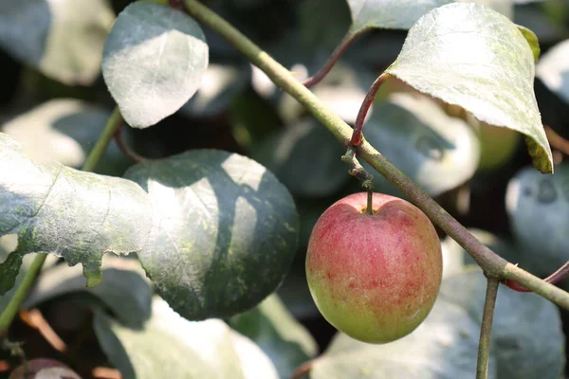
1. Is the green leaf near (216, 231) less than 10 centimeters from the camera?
No
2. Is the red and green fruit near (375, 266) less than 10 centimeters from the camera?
No
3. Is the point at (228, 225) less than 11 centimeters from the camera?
No
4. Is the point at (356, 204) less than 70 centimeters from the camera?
Yes
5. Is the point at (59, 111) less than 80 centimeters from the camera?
Yes
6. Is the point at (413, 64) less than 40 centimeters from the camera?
Yes
